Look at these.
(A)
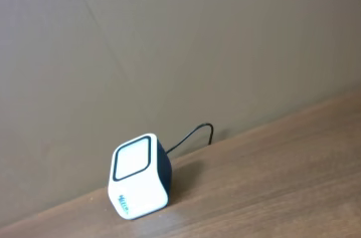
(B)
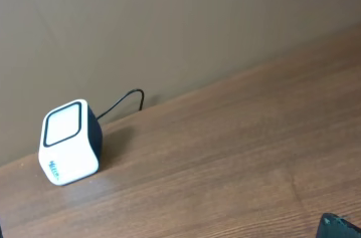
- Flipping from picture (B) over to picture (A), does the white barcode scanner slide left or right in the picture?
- Right
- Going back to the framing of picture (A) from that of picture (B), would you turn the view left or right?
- Left
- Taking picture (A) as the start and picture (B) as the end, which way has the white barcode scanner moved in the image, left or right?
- Left
